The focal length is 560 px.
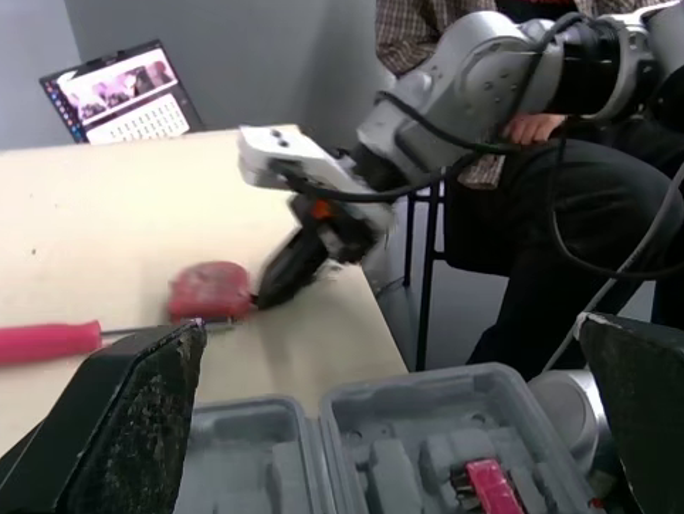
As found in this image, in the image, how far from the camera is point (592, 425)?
0.357 m

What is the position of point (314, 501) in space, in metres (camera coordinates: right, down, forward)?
(-0.012, 0.111, 0.248)

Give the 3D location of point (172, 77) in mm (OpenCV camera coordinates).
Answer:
(-322, -341, 1076)

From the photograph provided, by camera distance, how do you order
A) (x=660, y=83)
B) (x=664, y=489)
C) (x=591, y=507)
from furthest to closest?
(x=660, y=83) → (x=591, y=507) → (x=664, y=489)

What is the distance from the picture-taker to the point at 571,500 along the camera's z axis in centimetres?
24.5

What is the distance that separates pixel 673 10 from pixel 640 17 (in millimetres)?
20

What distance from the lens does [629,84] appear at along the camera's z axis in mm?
351

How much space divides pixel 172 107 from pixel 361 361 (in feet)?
2.808

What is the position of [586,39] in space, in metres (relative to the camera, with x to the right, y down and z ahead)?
(0.151, -0.134, 0.348)

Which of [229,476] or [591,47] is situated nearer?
[229,476]

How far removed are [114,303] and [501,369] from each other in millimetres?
277

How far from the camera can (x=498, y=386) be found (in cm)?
30.8

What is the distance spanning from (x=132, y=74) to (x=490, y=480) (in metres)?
0.965

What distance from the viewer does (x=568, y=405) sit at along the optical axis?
1.229 ft

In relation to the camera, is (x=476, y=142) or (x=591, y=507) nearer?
(x=591, y=507)

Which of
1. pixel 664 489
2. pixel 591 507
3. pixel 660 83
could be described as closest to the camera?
pixel 664 489

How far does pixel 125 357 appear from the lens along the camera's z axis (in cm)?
7.5

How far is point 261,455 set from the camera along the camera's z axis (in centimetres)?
28.3

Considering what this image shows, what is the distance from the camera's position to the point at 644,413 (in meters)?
0.081

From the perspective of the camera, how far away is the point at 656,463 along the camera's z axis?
0.078m

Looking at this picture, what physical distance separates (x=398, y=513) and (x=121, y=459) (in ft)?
0.684

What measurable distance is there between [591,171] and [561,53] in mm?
502

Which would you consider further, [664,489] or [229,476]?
[229,476]
